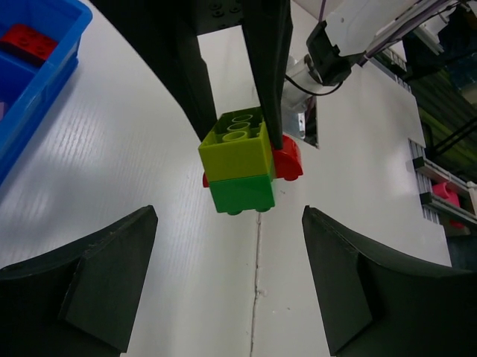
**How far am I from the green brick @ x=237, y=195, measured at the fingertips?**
Around 1.1 centimetres.

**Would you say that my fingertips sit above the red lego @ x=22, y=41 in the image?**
No.

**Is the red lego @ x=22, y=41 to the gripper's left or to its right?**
Left.

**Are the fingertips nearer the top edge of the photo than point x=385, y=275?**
Yes.

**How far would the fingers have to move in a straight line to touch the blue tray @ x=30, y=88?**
Around 22.2 centimetres.

